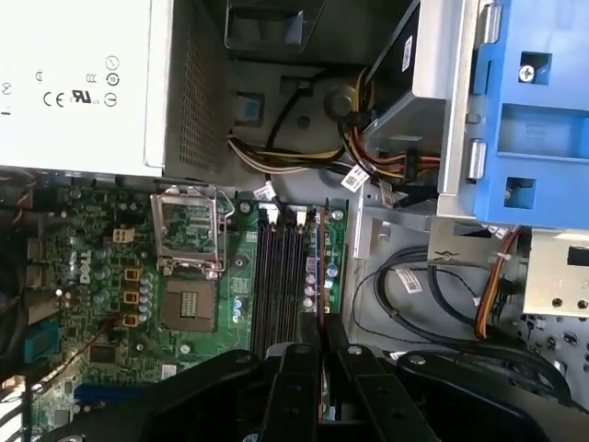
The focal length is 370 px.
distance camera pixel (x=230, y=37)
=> 0.138 meters
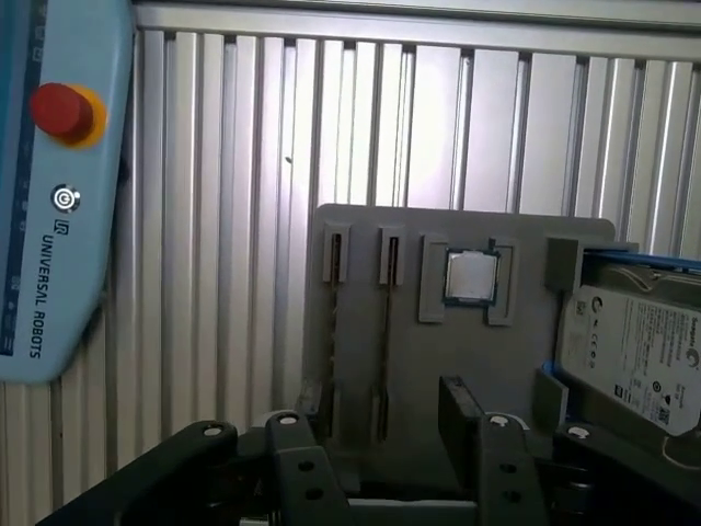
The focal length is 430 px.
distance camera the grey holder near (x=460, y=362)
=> 0.302 meters
